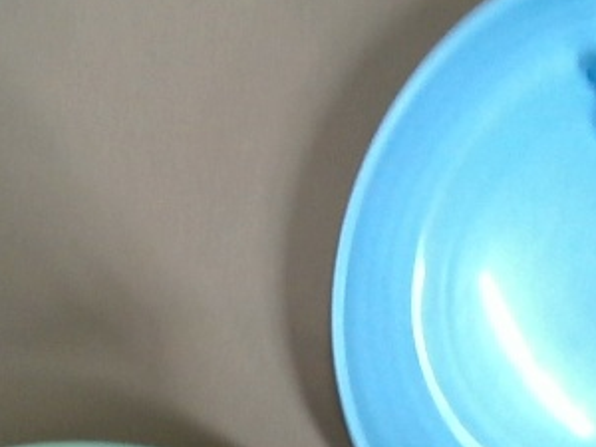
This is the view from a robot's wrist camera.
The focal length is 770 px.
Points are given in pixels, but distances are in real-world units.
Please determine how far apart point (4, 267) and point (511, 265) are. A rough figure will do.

15 cm

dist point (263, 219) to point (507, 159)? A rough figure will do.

7 cm

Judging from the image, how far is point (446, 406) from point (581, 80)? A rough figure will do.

10 cm

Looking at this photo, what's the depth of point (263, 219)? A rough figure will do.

22 cm

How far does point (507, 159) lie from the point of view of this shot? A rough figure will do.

23 cm

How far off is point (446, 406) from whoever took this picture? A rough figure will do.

23 cm

